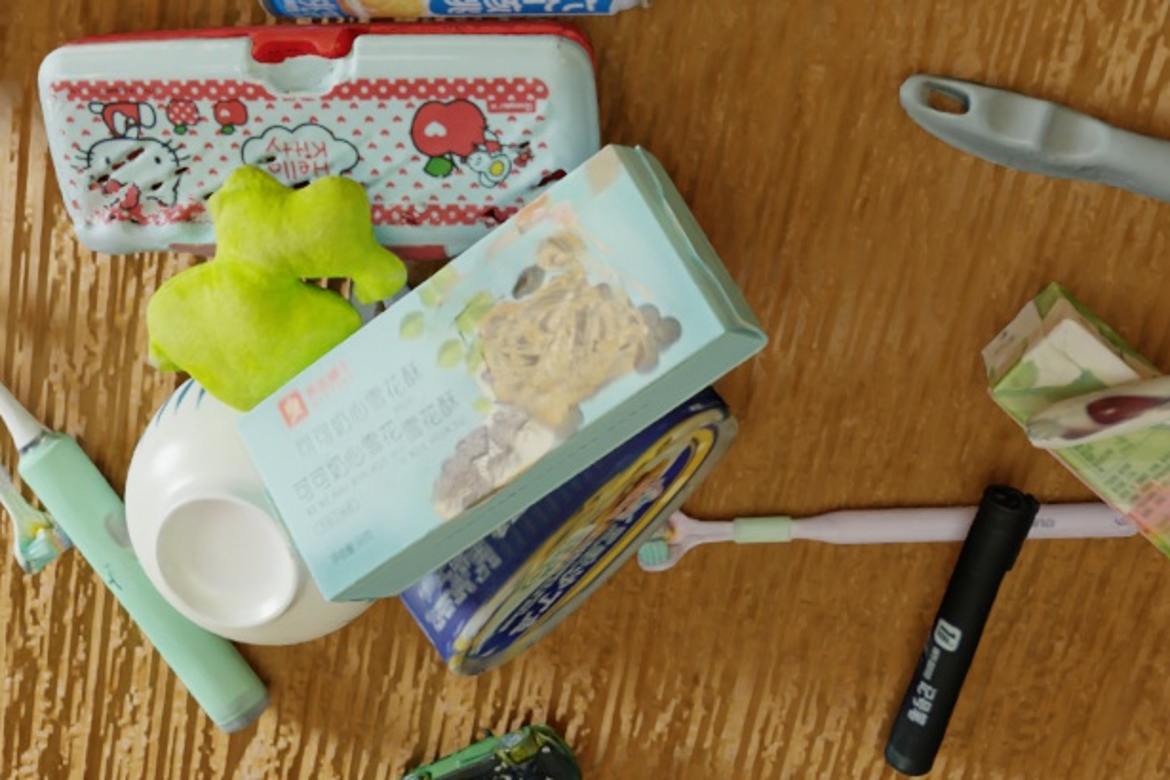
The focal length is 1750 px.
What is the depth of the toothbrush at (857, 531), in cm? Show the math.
Edge pixels: (643, 543), (1115, 509)
Actual size across the line of sight ≈ 18.0 cm
Apparent size = √((1115 - 643)² + (543 - 509)²) = 473 px
Distance = focal length · actual size / apparent size = 1750 · 18.0 / 473 = 66.6 cm
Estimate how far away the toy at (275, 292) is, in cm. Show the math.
Edge pixels: (157, 368), (362, 186)
Actual size across the line of sight ≈ 9.7 cm
Apparent size = √((362 - 157)² + (368 - 186)²) = 274 px
Distance = focal length · actual size / apparent size = 1750 · 9.7 / 274 = 62.0 cm
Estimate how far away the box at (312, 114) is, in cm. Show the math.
Edge pixels: (47, 139), (602, 139)
Actual size across the line of sight ≈ 19.8 cm
Apparent size = 602 - 47 = 555 px
Distance = focal length · actual size / apparent size = 1750 · 19.8 / 555 = 62.4 cm
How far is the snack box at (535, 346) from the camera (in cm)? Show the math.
Edge pixels: (281, 519), (705, 235)
Actual size across the line of sight ≈ 17.3 cm
Apparent size = √((705 - 281)² + (519 - 235)²) = 510 px
Distance = focal length · actual size / apparent size = 1750 · 17.3 / 510 = 59.4 cm
